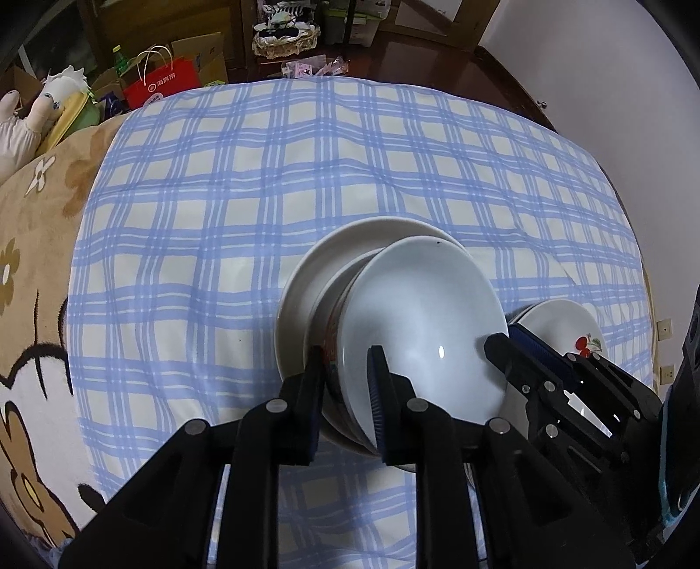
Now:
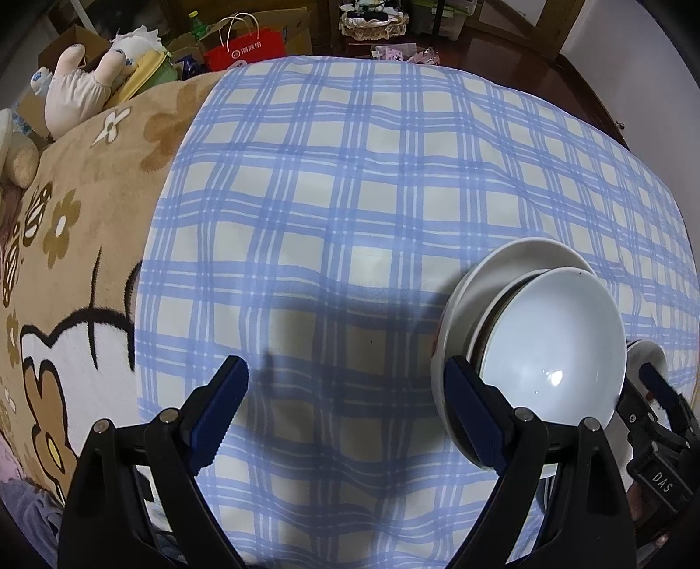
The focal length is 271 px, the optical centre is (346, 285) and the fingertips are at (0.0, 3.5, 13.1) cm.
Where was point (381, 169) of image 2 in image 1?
[245, 186]
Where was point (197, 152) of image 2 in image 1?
[102, 196]
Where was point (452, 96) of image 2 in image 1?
[316, 103]
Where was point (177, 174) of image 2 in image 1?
[88, 218]
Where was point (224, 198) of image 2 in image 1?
[119, 234]
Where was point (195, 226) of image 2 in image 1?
[101, 261]
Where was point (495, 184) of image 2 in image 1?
[351, 178]
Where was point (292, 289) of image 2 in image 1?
[169, 302]
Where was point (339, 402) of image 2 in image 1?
[223, 395]
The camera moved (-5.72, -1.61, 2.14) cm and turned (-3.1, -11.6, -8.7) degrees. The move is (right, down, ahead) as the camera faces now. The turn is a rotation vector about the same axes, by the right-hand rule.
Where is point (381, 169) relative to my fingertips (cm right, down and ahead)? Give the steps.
In image 1: (245, 186)
Lens distortion: too large to triangulate
Depth by eye ≈ 19.8 cm
Right of the camera ≈ 2.8 cm
Down from the camera ≈ -9.1 cm
Offset = (right, down, depth) − fingertips = (2.8, -9.1, 19.8) − (0.0, 3.5, 13.1) = (2.8, -12.6, 6.7) cm
Would closing now pinch that exact spot? no
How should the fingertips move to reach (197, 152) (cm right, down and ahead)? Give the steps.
In image 1: (102, 196)
Lens distortion: too large to triangulate
Depth by eye ≈ 19.6 cm
Right of the camera ≈ -13.5 cm
Down from the camera ≈ -12.1 cm
Offset = (right, down, depth) − fingertips = (-13.5, -12.1, 19.6) − (0.0, 3.5, 13.1) = (-13.5, -15.6, 6.5) cm
Would closing now pinch that exact spot? no
